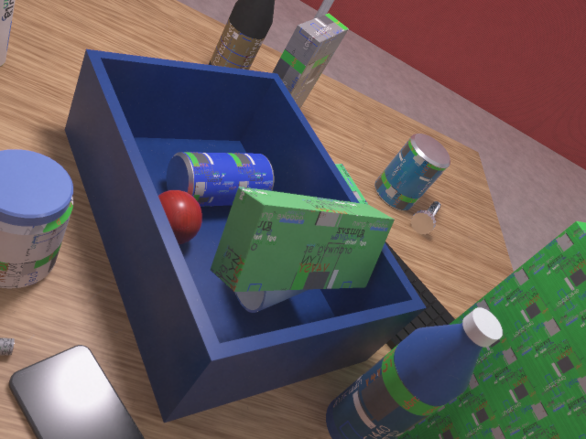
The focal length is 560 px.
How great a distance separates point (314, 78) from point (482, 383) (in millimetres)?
503

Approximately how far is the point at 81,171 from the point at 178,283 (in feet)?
0.84

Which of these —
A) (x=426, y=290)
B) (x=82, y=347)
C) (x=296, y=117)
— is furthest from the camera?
(x=426, y=290)

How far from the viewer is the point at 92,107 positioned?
602 millimetres

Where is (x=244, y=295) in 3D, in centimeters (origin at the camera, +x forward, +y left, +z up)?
(62.3, 5.5, -8.5)

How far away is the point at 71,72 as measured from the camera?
0.76 m

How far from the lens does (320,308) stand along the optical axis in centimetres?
68.3

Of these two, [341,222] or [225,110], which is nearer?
[341,222]

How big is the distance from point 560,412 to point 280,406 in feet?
0.86

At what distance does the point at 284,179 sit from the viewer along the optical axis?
74.9 centimetres

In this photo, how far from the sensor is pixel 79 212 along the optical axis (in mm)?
612

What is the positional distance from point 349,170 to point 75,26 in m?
0.47

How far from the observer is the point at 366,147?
994 millimetres

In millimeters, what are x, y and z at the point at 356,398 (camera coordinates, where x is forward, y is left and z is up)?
(545, -62, -175)

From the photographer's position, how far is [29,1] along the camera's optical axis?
81.5cm

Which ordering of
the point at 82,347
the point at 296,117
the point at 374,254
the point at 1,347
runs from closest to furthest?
the point at 1,347 < the point at 82,347 < the point at 374,254 < the point at 296,117

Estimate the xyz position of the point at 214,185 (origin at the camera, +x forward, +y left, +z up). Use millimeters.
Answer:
(658, 92, 41)

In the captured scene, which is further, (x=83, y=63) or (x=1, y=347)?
(x=83, y=63)

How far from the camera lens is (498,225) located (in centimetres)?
103.3

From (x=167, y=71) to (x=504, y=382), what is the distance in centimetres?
49.6

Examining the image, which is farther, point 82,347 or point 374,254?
point 374,254

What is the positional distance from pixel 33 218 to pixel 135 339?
15.9cm

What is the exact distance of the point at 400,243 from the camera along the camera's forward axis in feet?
2.80
